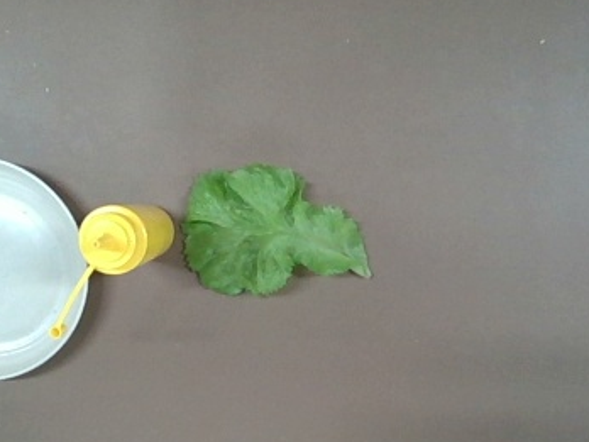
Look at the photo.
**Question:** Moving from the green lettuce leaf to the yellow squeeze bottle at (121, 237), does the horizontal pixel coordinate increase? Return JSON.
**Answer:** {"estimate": "no"}

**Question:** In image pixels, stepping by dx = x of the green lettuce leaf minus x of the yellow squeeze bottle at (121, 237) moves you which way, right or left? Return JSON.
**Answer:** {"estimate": "right"}

